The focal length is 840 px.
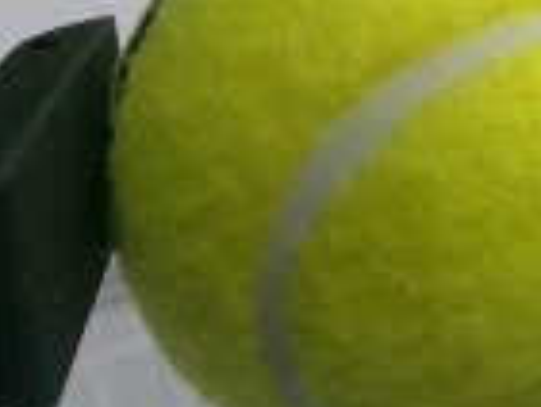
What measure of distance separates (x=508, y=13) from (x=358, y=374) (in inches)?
1.44

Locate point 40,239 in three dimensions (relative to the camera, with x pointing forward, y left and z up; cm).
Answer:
(8.4, 2.2, -0.3)

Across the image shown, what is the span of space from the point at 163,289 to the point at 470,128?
37mm

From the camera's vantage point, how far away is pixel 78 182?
0.309ft

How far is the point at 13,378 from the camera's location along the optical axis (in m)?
0.08

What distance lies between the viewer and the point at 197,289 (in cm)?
8.5

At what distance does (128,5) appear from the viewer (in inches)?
12.50

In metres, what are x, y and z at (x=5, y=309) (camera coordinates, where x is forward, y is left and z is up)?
(0.080, 0.024, -0.010)

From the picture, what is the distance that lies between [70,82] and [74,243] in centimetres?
1.8

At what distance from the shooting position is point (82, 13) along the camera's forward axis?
12.24 inches

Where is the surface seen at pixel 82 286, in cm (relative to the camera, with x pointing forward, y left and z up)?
(9.6, 2.1, -0.9)

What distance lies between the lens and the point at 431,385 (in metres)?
0.08

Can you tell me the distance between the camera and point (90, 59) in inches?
3.86

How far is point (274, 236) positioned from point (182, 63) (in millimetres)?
20

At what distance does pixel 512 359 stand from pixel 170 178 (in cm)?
3.7

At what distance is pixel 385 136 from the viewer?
0.07m

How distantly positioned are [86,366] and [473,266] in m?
0.18

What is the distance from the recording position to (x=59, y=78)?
0.299ft
